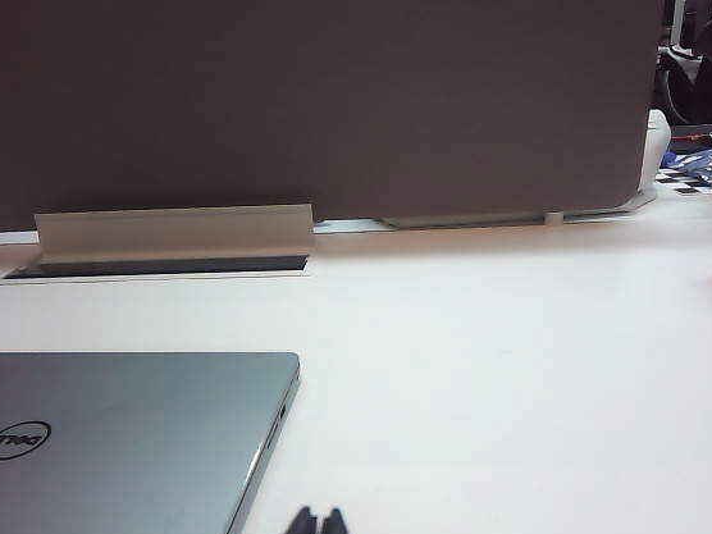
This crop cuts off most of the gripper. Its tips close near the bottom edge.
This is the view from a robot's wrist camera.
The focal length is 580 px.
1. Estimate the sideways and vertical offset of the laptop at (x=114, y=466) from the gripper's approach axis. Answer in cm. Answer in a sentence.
To line the gripper up with the laptop at (x=114, y=466) in its own frame, it should move 15.1 cm left and 18.3 cm down.
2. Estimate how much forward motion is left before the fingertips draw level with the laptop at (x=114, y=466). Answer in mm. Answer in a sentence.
Measured along the approach axis, the fingertips are short of the laptop at (x=114, y=466) by 182 mm.
